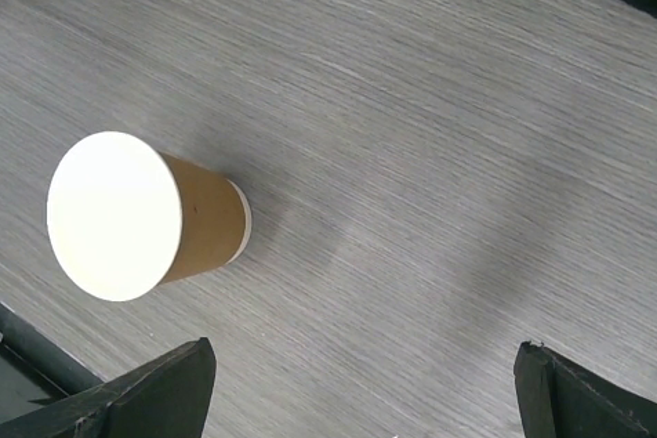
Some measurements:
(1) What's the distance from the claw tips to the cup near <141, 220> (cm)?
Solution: 18.0 cm
